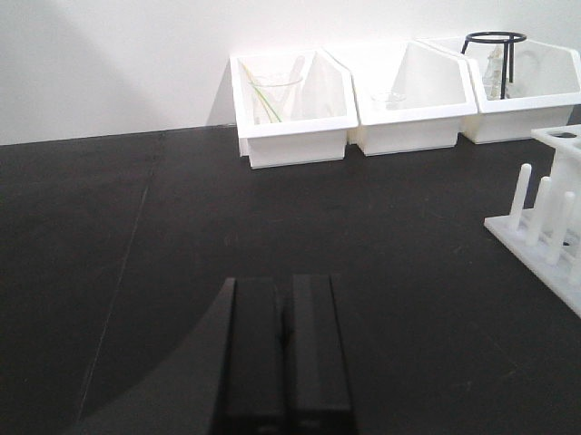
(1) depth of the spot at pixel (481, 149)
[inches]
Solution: 24.6 inches
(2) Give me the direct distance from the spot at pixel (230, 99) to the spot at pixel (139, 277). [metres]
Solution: 0.438 metres
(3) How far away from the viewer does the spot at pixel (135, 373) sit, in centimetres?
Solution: 31.9 centimetres
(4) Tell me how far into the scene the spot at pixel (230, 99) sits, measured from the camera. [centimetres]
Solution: 77.7 centimetres
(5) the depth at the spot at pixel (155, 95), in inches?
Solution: 30.0 inches
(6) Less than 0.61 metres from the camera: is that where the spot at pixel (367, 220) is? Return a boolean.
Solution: true
